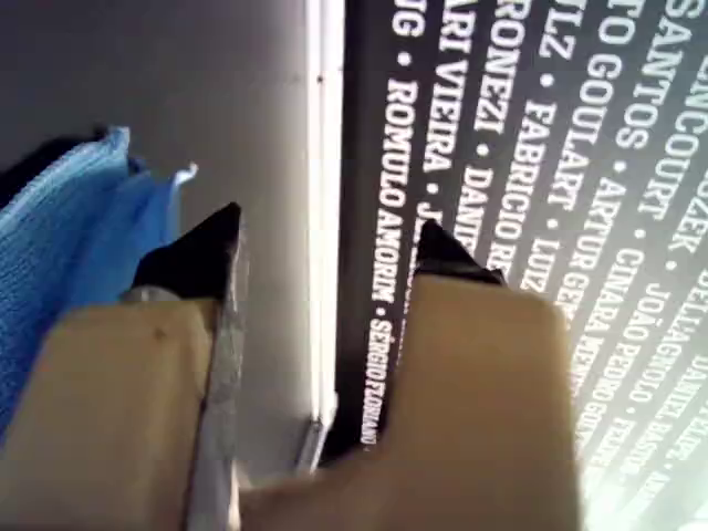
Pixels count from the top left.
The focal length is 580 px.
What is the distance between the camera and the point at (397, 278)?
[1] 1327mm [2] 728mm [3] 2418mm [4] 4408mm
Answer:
[2]
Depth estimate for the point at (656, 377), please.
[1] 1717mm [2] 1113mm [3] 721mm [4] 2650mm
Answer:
[3]
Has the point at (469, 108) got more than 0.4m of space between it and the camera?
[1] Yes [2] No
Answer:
[1]
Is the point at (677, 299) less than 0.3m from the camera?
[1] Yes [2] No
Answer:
[2]
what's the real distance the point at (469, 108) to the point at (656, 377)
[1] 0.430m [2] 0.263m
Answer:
[1]
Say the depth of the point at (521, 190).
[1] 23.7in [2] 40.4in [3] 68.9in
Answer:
[1]
